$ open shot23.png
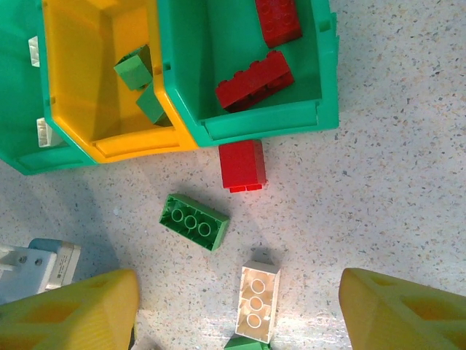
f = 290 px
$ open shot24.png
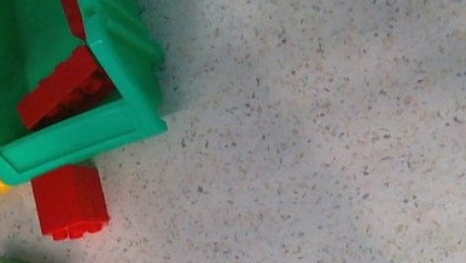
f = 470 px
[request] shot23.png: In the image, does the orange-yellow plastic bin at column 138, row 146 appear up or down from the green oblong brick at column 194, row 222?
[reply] up
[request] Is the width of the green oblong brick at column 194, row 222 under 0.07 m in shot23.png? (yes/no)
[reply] Yes
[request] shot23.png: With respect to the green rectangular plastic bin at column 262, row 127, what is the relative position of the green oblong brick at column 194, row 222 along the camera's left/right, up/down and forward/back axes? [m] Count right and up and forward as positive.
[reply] -0.062, -0.085, 0.050
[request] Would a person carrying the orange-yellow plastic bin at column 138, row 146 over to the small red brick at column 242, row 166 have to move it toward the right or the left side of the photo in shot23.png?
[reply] right
